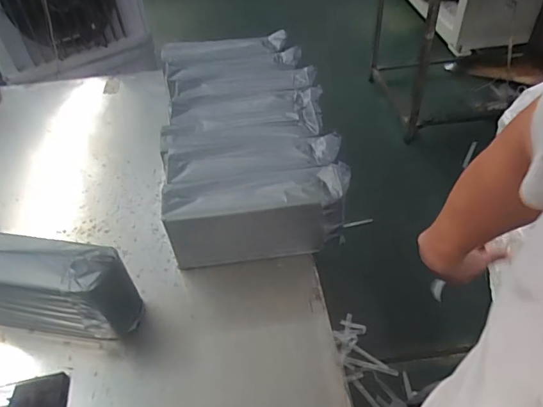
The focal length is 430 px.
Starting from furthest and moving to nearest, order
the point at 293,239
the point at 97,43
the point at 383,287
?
the point at 97,43
the point at 383,287
the point at 293,239

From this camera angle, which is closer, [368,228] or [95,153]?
[95,153]

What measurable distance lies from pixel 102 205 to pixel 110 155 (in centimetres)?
19.1

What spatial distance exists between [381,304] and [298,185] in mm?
1115

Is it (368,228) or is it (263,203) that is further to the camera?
(368,228)

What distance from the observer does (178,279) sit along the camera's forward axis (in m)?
0.775

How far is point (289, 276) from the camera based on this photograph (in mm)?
762

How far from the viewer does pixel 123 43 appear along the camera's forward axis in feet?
7.438

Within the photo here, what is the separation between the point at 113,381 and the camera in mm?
654

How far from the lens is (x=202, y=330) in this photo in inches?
27.51

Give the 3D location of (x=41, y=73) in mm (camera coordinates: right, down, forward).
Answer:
(-1103, -623, 2084)

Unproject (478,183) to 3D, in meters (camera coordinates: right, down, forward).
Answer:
(0.244, -0.023, 0.513)

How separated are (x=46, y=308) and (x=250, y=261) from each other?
333 mm

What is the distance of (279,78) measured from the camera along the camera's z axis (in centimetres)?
100.0

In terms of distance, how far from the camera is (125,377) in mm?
657

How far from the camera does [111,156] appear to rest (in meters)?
1.056

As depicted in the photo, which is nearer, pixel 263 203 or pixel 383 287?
pixel 263 203

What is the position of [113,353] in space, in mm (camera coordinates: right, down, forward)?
(-251, 239, 690)

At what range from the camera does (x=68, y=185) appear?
969 millimetres

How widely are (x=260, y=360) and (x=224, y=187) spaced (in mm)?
283

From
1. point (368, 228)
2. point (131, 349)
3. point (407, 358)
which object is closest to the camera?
point (131, 349)

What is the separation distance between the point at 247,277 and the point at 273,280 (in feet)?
0.148

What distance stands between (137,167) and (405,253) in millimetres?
1244
